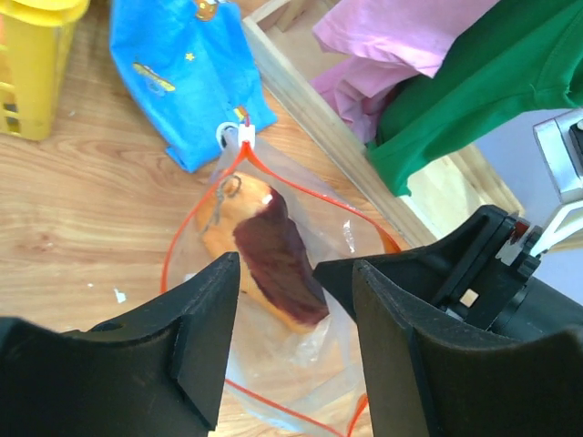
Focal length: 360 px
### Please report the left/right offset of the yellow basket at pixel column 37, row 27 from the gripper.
12.8 centimetres left

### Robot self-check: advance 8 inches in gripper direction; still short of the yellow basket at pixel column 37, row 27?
no

